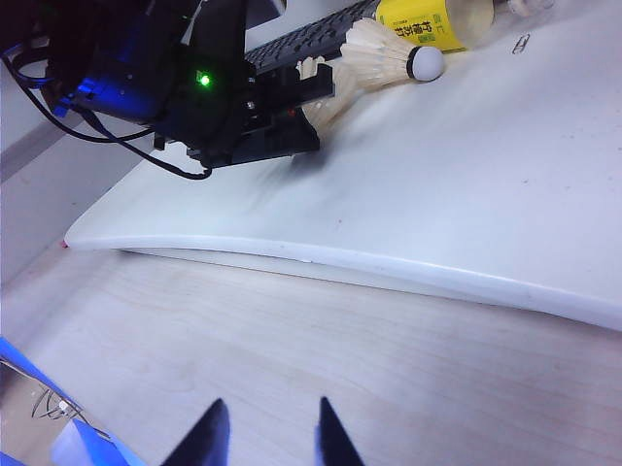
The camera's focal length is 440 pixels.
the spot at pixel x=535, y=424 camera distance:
19.9 cm
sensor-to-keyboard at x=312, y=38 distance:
59.8 cm
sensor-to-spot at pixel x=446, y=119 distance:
31.5 cm
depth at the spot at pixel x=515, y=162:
24.5 cm
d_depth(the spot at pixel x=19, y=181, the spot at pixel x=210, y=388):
43.7 cm
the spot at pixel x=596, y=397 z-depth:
19.5 cm
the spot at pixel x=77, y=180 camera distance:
82.1 cm
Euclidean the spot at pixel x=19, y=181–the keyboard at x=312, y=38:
55.2 cm
